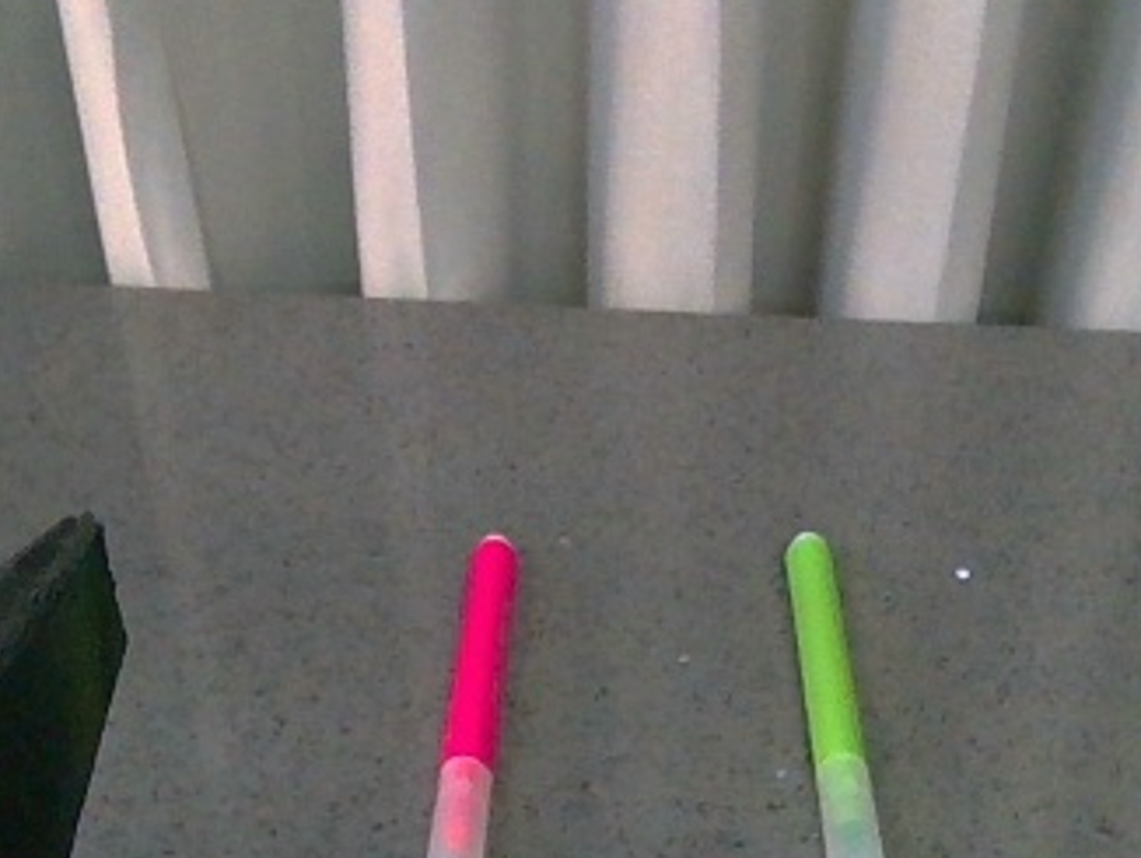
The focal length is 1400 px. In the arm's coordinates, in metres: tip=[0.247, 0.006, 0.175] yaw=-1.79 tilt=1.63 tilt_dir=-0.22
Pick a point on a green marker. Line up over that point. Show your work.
Green marker: at (824, 670)
Spot straight below the gripper: below the picture
Gap right in the picture ≈ 0.070 m
Gap up in the picture ≈ 0.253 m
Picture right, in the arm's axes = (cos(yaw), sin(yaw)) = (cos(-1.79), sin(-1.79)) = (-0.217, -0.976)
Picture up, in the arm's axes = (-sin(yaw), cos(yaw)) = (0.976, -0.217)
Move = gap right × picture right + gap up × picture up = 0.070 × (-0.217, -0.976) + 0.253 × (0.976, -0.217) = (0.232, -0.123) m
Target = tip + move = (0.247, 0.006) + (0.232, -0.123) = (0.479, -0.117) m
Distance to move = √(0.232² + (-0.123)²) = 0.263 m
Lined up to begin with (within 0.02 m)? 0.263 ≥ 0.02, so no
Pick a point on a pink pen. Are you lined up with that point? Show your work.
Pink pen: at (491, 586)
Spot straight below the gripper: below the picture
Gap right in the picture ≈ -0.036 m
Gap up in the picture ≈ 0.290 m
Picture right, in the arm's axes = (cos(yaw), sin(yaw)) = (cos(-1.79), sin(-1.79)) = (-0.217, -0.976)
Picture up, in the arm's axes = (-sin(yaw), cos(yaw)) = (0.976, -0.217)
Move = gap right × picture right + gap up × picture up = -0.036 × (-0.217, -0.976) + 0.290 × (0.976, -0.217) = (0.291, -0.028) m
Target = tip + move = (0.247, 0.006) + (0.291, -0.028) = (0.538, -0.022) m
Distance to move = √(0.291² + (-0.028)²) = 0.292 m
Lined up (within 0.02 m)? 0.292 ≥ 0.02, so no
